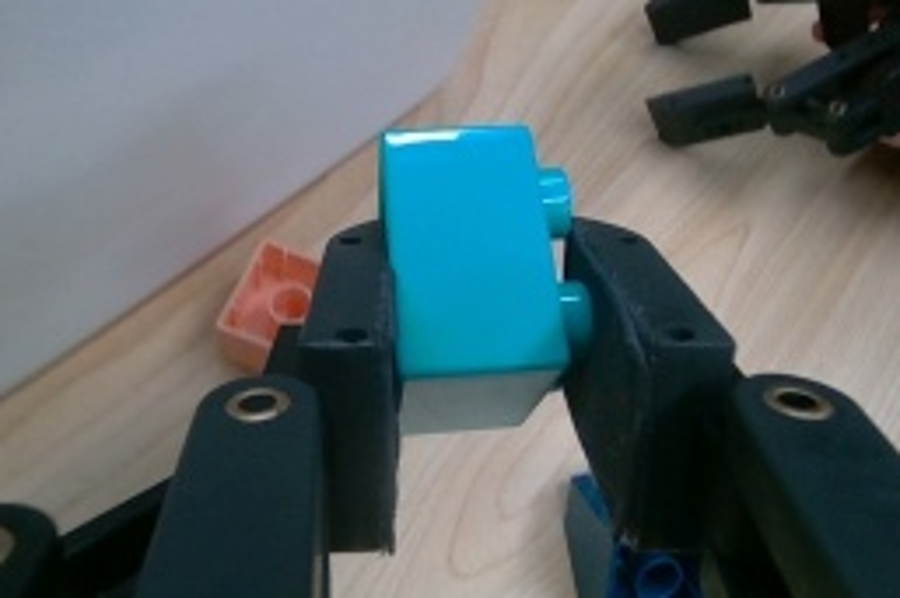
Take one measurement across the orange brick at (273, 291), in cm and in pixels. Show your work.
Physical span ≈ 3.6 cm
Edge pixels: (234, 361), (296, 252)
Span in pixels = √((296 - 234)² + (361 - 252)²) = 125 px
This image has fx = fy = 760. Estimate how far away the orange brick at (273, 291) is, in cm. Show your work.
Distance = focal length · physical span / span in pixels = 760 · 3.6 / 125 = 21.9 cm
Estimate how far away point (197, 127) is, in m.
0.174
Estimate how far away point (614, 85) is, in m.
0.318
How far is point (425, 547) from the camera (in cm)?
20.9
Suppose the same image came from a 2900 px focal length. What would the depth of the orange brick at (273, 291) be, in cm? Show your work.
Distance = focal length · physical span / span in pixels = 2900 · 3.6 / 125 = 83.5 cm
